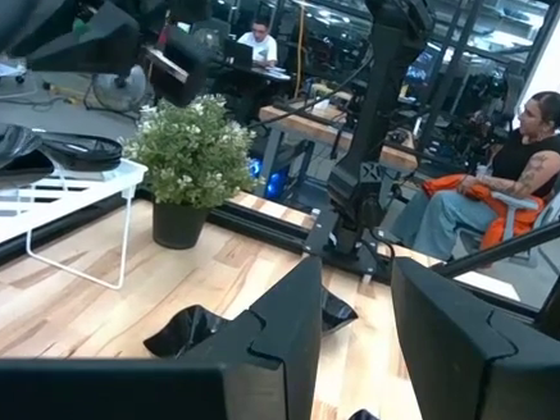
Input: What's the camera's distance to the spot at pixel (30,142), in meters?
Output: That's 0.369 meters.
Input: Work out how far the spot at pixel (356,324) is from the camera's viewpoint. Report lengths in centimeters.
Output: Roughly 54.0 centimeters.
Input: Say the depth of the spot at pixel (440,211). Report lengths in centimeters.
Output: 205.2 centimeters or so.
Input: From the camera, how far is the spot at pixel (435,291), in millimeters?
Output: About 81 millimeters from the camera.
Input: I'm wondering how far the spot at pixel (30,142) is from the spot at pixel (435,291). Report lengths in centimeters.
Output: Looks like 38.3 centimeters.
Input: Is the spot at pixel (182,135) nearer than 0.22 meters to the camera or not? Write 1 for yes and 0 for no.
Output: 0
